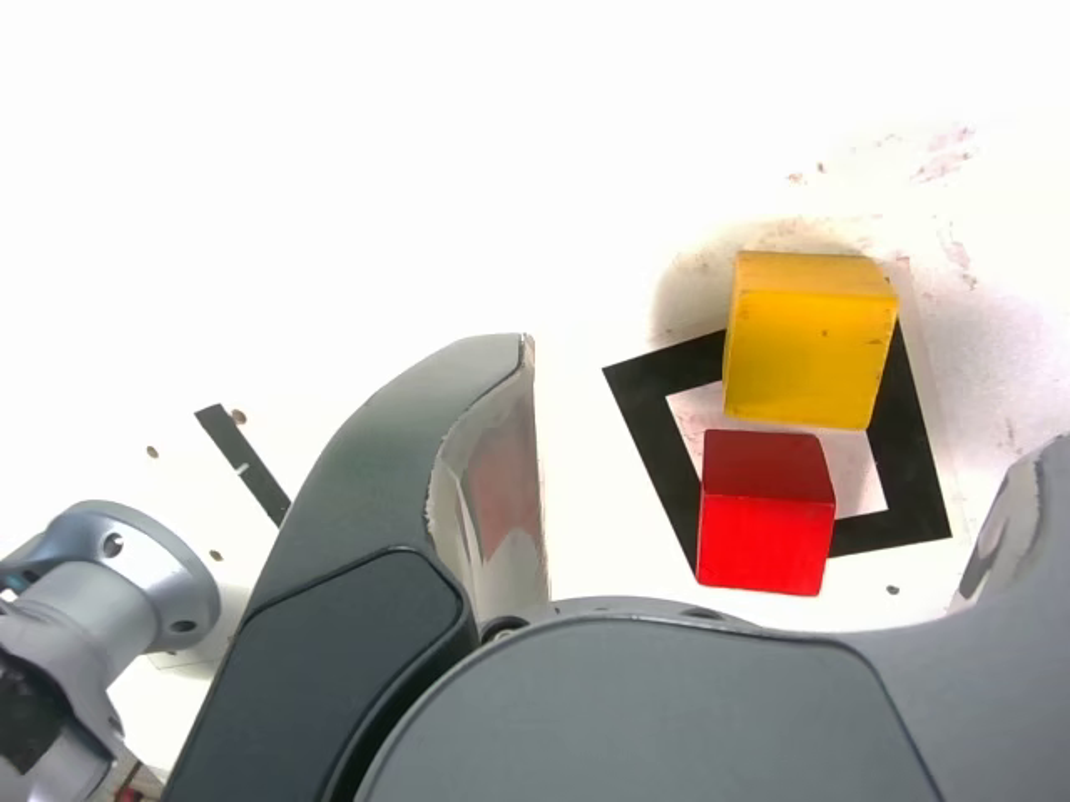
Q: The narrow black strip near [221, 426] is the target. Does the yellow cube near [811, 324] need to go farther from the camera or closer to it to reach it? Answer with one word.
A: farther
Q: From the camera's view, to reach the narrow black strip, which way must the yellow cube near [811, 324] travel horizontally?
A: left
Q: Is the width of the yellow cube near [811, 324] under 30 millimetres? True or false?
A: false
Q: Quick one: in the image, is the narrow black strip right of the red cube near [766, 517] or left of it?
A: left
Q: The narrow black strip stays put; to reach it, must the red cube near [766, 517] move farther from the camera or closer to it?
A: farther
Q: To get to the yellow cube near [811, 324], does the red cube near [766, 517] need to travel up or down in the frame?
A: up
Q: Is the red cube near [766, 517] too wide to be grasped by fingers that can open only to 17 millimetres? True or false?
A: true
